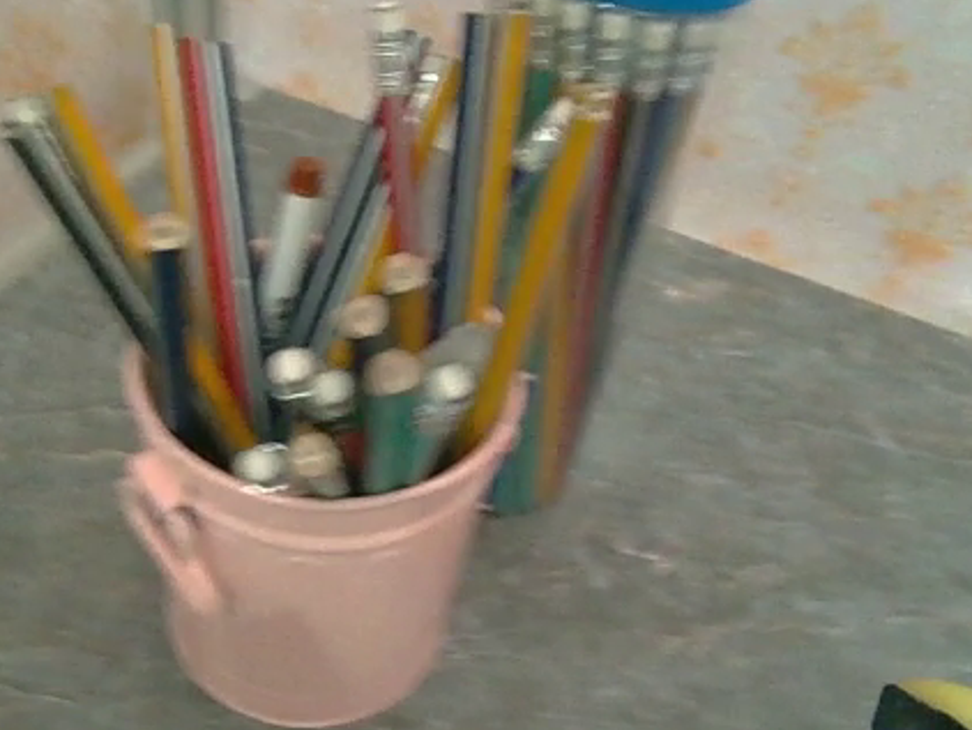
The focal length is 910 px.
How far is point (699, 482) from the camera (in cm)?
36.5
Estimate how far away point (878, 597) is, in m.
0.336
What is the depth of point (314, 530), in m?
0.202
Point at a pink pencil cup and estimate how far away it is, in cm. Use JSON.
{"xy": [300, 583], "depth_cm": 21.8}
